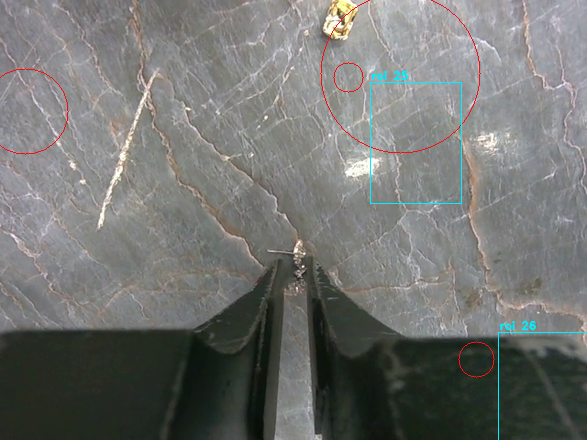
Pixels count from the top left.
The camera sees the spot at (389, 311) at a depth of 0.159 metres.
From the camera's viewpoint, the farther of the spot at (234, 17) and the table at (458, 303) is the table at (458, 303).
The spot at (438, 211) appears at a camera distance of 0.146 metres.
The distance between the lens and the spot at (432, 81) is 0.131 metres.
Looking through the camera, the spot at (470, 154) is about 0.139 metres away.
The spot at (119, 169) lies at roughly 0.141 metres from the camera.
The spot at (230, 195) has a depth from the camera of 0.144 metres.
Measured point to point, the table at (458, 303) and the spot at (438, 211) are 0.044 metres apart.
